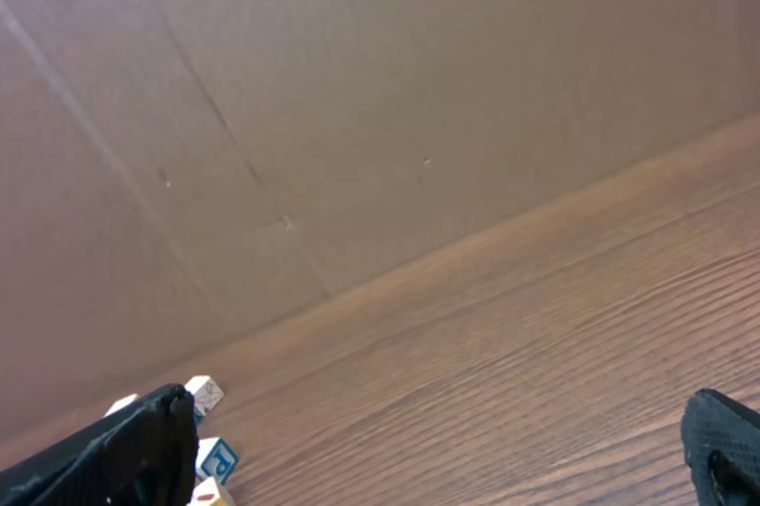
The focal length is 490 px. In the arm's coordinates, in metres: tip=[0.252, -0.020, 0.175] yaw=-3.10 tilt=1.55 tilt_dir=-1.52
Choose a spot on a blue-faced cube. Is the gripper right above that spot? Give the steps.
Blue-faced cube: pixel (217, 461)
Spot straight below the gripper: below the image
Offset right in the image: about -0.290 m
Offset up in the image: about 0.209 m
Image right, in the arm's axes = (cos(yaw), sin(yaw)) = (cos(-3.10), sin(-3.10)) = (-0.999, -0.042)
Image up, in the arm's axes = (-sin(yaw), cos(yaw)) = (0.042, -0.999)
Move = offset right * image right + offset up * image up = -0.290 * (-0.999, -0.042) + 0.209 * (0.042, -0.999) = (0.298, -0.197) m
New position = tip + move = (0.252, -0.020) + (0.298, -0.197) = (0.550, -0.217) m
Length of the move = sqrt(0.298^2 + (-0.197)^2) = 0.357 m
Lined up (within 0.02 m)? 0.357 >= 0.02, so no
